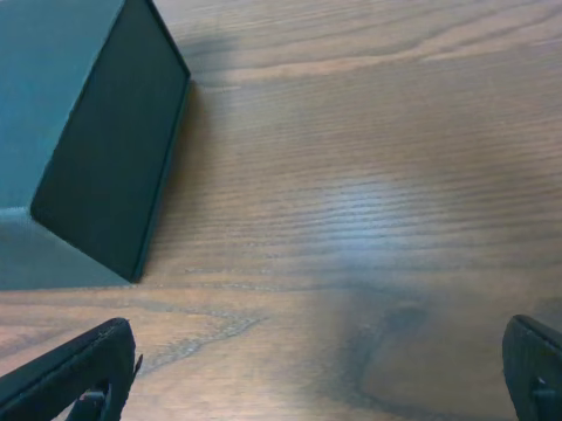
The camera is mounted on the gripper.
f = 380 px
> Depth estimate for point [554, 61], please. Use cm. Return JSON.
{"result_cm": 23.9}
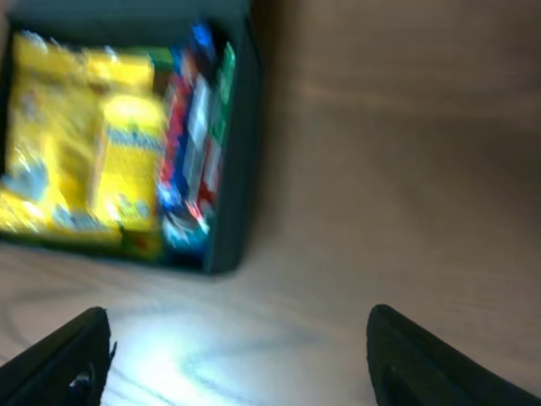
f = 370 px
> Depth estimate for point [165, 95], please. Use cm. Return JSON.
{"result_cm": 27.4}
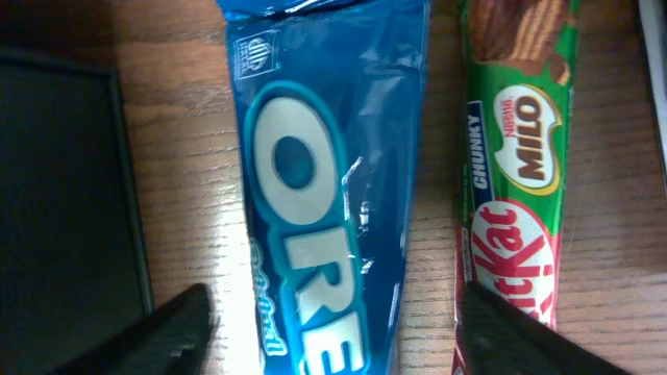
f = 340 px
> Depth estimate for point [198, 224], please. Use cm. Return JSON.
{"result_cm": 12.5}
